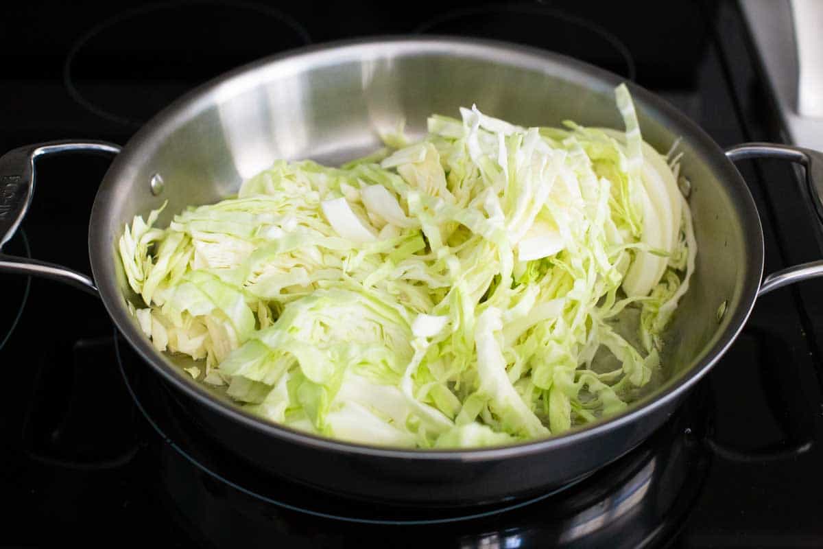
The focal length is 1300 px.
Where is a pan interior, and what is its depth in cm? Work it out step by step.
Position in the image: (411, 93)
Edge pixels: (145, 127), (747, 192)
Size in the image = sqrt((747 - 145)^2 + (192 - 127)^2) = 605 px
True size: about 28.0 cm
Depth = focal length * true size / size in the image = 1300 * 28.0 / 605 = 60.2 cm
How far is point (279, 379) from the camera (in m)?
0.503
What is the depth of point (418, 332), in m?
0.503
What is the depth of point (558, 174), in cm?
54.2
